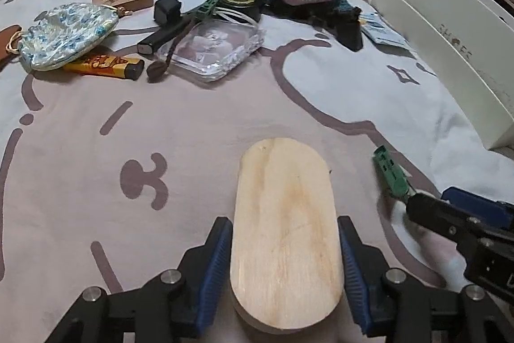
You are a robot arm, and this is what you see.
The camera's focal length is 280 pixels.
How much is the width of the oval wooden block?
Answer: 4.1 cm
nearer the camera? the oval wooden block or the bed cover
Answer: the oval wooden block
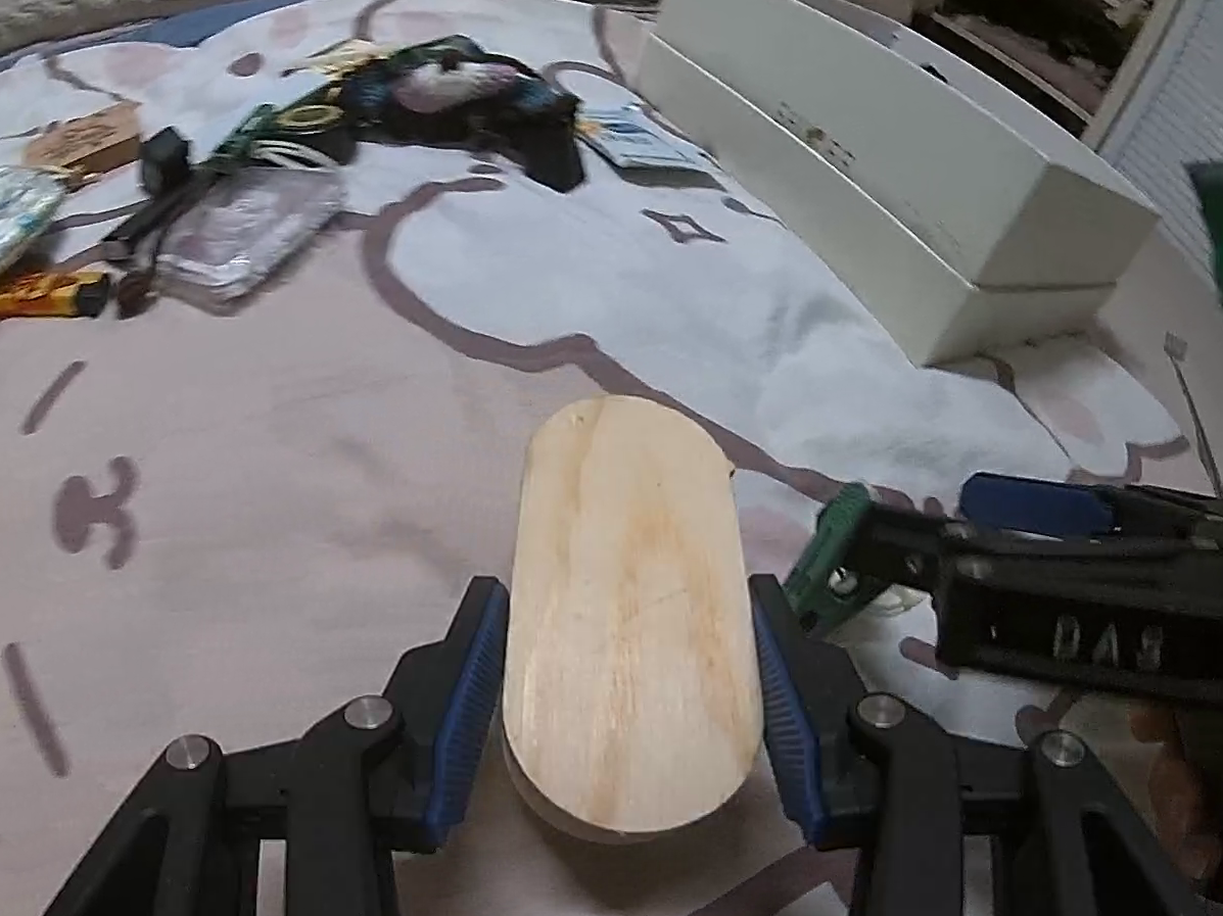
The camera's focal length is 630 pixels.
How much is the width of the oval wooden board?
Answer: 4.1 cm
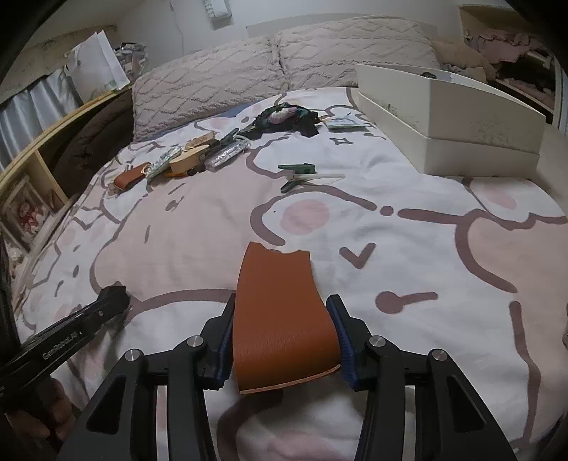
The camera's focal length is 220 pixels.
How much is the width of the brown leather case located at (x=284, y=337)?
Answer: 4.3 cm
